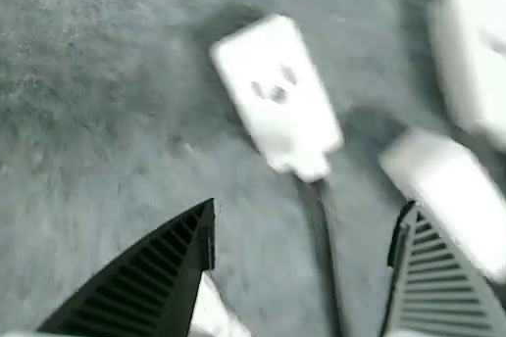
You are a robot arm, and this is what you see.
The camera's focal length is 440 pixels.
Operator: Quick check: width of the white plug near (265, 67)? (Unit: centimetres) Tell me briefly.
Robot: The white plug near (265, 67) measures 3.1 cm across.
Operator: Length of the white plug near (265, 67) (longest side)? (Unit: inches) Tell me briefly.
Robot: The overall length of the white plug near (265, 67) works out to 2.4 in.
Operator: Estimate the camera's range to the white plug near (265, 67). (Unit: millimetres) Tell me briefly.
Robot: Relative to the camera, the white plug near (265, 67) sits at a depth of 155 mm.
